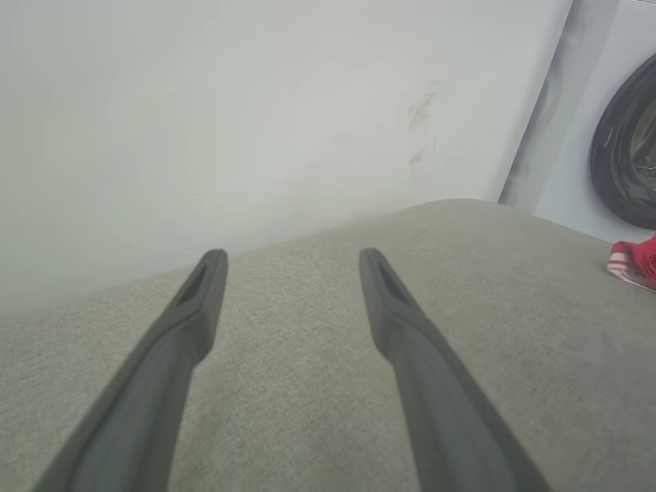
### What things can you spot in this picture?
Gripper fingers, floor, wall, front-loading machine, red and white fabric

### Ranking point (338, 157) and the pale wall seen at (177, 123) by distance from the camera, which comes out farther?
point (338, 157)

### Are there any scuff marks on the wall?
Yes, a few faint ones.

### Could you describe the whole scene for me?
Two grey gripper fingers reach out over a plain, speckled grey-beige surface that meets a pale wall with a few scuff marks. At the right is part of a white appliance with a round, dark-rimmed door, and a bit of red and white fabric lies near it.

### I'd like to know which is nearer the camera: point (527, 279) or point (213, 184).
point (527, 279)

### Tell me the distance between the camera and point (63, 385). I need it in millimetres.
~166 millimeters

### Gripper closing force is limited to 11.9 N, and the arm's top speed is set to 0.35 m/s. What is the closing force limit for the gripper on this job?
11.9 N

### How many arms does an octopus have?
An octopus has eight arms.

### What's the depth to point (1, 251)? I need it in millimetres.
~307 millimeters

